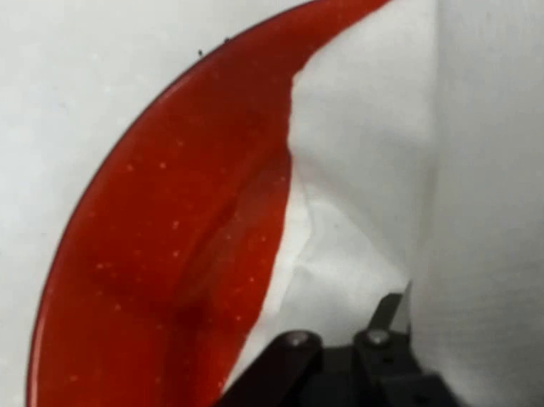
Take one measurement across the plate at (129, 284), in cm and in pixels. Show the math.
Actual size ≈ 6.3 cm
Edges: (80, 201), (269, 279)
Apparent size = √((269 - 80)² + (279 - 201)²) = 204 px
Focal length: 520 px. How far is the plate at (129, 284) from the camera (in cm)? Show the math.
Distance from the camera = focal length · actual size / apparent size = 520 · 6.3 / 204 = 16.1 cm
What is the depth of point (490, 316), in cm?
10.5
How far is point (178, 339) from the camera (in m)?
0.169
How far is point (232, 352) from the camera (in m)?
0.176
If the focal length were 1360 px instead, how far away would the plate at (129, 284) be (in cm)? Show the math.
Distance from the camera = focal length · actual size / apparent size = 1360 · 6.3 / 204 = 42.0 cm
